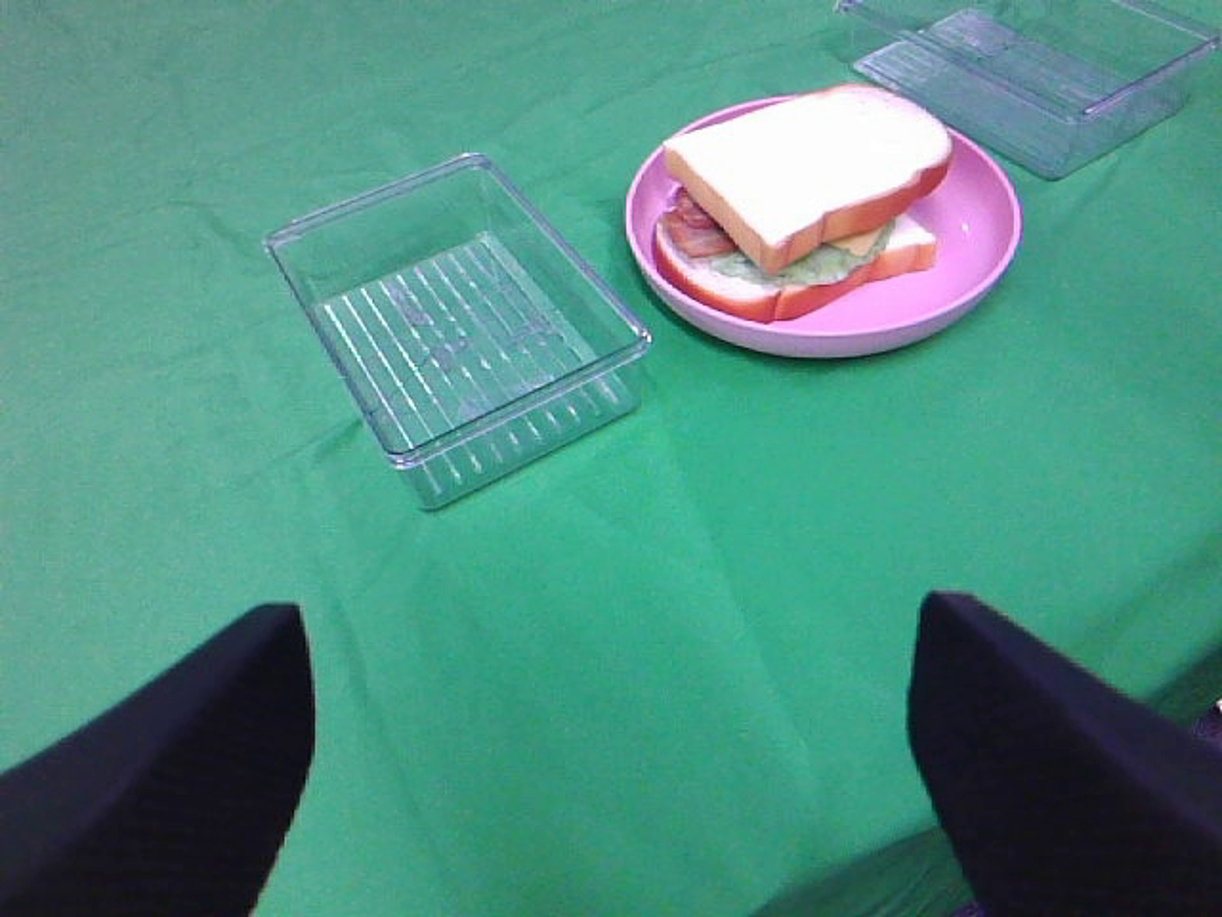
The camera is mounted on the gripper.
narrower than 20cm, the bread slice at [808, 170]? Yes.
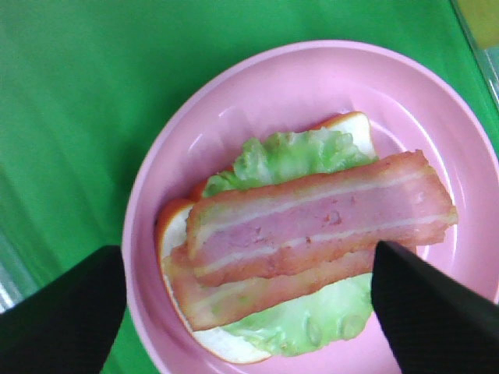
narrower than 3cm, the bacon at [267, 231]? No.
